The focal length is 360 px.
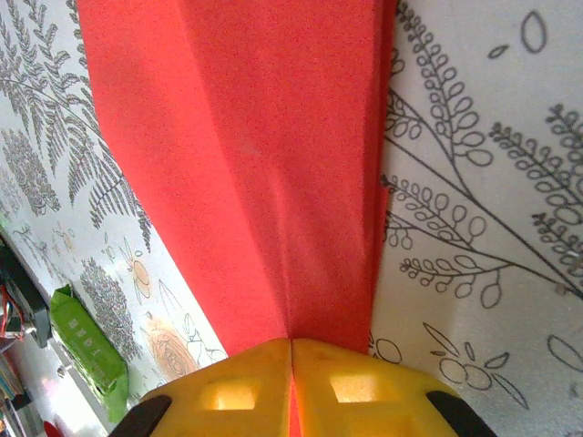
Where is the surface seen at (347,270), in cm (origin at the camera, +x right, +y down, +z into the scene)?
(1.1, 1.1, 7.2)

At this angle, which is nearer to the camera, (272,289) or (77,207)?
(272,289)

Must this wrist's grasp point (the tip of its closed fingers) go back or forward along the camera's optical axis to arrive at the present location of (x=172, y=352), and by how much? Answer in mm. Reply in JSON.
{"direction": "forward", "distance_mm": 56}

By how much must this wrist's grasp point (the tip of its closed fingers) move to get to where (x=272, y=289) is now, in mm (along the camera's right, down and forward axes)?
(-7, -18, -4)

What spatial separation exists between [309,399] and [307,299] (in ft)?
0.078

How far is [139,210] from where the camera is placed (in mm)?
124

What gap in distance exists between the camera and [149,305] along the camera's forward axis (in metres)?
0.147

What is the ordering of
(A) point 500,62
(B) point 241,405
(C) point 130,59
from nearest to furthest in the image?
(A) point 500,62 < (B) point 241,405 < (C) point 130,59

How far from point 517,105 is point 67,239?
21.3cm

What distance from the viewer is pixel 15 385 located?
63.3 cm

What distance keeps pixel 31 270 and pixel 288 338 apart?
289mm

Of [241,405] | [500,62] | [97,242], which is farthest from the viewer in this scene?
[97,242]

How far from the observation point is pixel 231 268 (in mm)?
98

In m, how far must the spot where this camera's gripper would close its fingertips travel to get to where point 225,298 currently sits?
0.027

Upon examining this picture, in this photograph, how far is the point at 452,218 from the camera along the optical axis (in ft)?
0.183

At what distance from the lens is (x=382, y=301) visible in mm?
70

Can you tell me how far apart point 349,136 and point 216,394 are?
5.5 centimetres

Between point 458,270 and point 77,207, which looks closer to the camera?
point 458,270

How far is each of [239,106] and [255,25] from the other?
16mm

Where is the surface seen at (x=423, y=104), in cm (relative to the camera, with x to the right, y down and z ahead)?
(1.9, -1.7, 5.3)

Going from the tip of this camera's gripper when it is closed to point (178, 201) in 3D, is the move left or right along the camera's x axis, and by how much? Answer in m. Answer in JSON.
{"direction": "left", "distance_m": 0.035}

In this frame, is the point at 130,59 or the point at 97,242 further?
the point at 97,242

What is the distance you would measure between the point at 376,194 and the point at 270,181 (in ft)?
0.078

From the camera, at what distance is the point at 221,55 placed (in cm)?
7.2

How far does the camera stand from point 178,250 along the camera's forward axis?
11.3cm

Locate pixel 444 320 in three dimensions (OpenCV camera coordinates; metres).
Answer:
(0.027, 0.018, 0.063)

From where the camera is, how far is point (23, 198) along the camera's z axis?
0.224 metres
